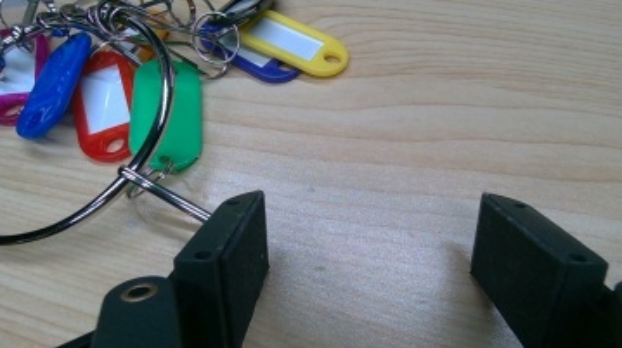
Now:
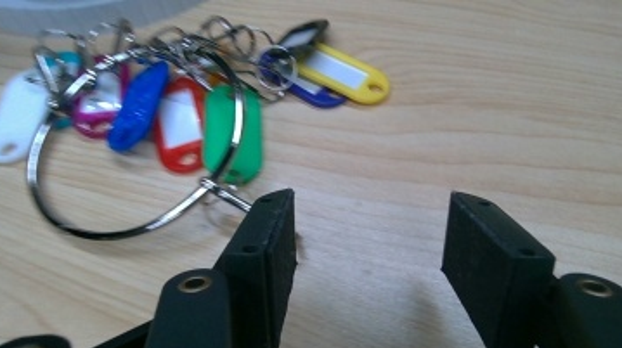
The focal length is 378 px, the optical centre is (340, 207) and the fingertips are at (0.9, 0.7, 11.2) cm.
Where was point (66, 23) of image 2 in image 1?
out of view
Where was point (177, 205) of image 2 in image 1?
[95, 199]
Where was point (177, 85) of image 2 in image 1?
[103, 61]
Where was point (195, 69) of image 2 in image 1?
[120, 40]
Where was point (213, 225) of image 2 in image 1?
[144, 222]
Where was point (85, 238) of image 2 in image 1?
out of view
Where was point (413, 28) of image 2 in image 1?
out of view
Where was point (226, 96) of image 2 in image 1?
[158, 71]
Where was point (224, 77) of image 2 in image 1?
[153, 49]
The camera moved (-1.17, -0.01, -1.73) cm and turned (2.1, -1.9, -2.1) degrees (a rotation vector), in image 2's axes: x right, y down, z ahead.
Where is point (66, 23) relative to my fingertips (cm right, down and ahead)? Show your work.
Same point in image 1: out of view, so can't triangulate
Depth ~ 18.3 cm
Right of the camera ~ -13.4 cm
Down from the camera ~ -9.0 cm
From the fingertips = (right, down, depth) - fingertips = (-13.4, -9.0, 18.3) - (0.9, 0.7, 11.2) = (-14.3, -9.7, 7.1) cm
Would the fingertips close on that exact spot? no
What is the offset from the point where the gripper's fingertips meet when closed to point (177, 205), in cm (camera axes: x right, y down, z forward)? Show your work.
Same point in image 1: (95, 199)
Lens distortion: small
With the camera's turn undone = (95, 199) rotated by (-2.1, 1.9, 2.1) degrees = (113, 204)
Disparity in x = 113 - 177 = -64 px
Pixels from centre = 113 - 340 = -227 px
Depth = (focal length * move right - pixels from centre * move ahead) / disparity = (378 * (-1.17) - (-227) * (-1.73)) / (-64) = (-442.26 - 392.71) / (-64) = -834.97 / (-64) = 13.0 cm
Right of the camera = (x - centre x) * depth / focal length = (177 - 340) * 13.0 / 378 = -5.6 cm
Down from the camera = (y - centre y) * depth / focal length = (205 - 207) * 13.0 / 378 = -0.1 cm
From the fingertips = (right, down, depth) - fingertips = (-5.6, -0.1, 13.0) - (0.9, 0.7, 11.2) = (-6.5, -0.8, 1.8) cm
Would the fingertips close on that exact spot? no
